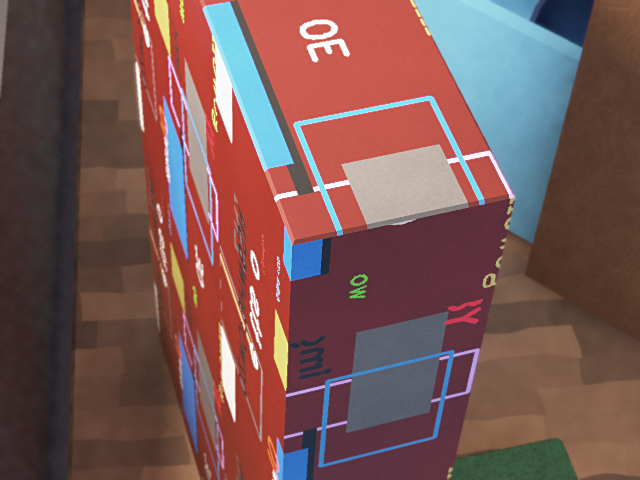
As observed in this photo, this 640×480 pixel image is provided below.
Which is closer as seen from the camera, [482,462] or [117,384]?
[482,462]

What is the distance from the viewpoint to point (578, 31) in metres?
0.748

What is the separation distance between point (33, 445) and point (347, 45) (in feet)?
0.930

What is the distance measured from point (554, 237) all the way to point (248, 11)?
0.323 meters

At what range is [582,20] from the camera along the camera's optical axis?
75.1 centimetres

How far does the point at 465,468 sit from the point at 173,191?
0.182 meters

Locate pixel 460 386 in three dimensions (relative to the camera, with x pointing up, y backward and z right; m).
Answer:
(-0.039, -0.377, 0.038)

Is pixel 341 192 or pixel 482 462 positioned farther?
pixel 482 462

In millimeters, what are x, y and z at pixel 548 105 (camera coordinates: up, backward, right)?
(59, -611, 99)

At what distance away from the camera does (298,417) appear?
363 millimetres

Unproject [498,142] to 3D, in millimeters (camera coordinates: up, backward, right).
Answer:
(45, -647, 82)

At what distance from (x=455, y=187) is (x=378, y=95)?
0.108ft

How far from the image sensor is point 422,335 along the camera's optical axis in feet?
1.151

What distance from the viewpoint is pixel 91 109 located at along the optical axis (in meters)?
0.735

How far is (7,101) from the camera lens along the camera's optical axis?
52.8 cm

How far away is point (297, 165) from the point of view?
32.0 cm

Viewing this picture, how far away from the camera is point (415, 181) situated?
0.318m

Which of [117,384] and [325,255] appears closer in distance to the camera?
[325,255]

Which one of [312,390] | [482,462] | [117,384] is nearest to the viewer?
[312,390]

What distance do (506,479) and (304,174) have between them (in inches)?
11.49

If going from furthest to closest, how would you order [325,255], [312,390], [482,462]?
[482,462] → [312,390] → [325,255]

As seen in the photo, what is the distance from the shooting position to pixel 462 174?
320 millimetres

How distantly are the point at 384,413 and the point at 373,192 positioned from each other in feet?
0.272
